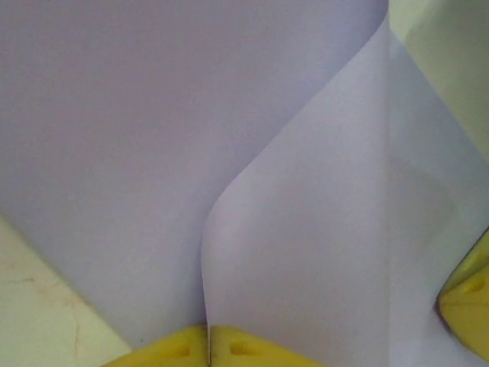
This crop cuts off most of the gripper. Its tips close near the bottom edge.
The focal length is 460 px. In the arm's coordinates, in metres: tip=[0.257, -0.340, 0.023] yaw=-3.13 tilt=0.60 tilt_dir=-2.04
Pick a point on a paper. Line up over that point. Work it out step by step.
Paper: at (132, 73)
Spot straight below the gripper: (202, 342)
Error right in the picture ~ -0.015 m
Error up in the picture ~ 0.059 m
Picture right, in the arm's axes = (cos(yaw), sin(yaw)) = (cos(-3.13), sin(-3.13)) = (-1.000, -0.012)
Picture up, in the arm's axes = (-sin(yaw), cos(yaw)) = (0.012, -1.000)
Move = error right * picture right + error up * picture up = -0.015 * (-1.000, -0.012) + 0.059 * (0.012, -1.000) = (0.016, -0.059) m
Target = tip + move = (0.257, -0.340) + (0.016, -0.059) = (0.273, -0.399) m
Distance to move = sqrt(0.016**2 + (-0.059)**2) = 0.061 m
Lined up already (within 0.02 m)? 0.061 >= 0.02, so no
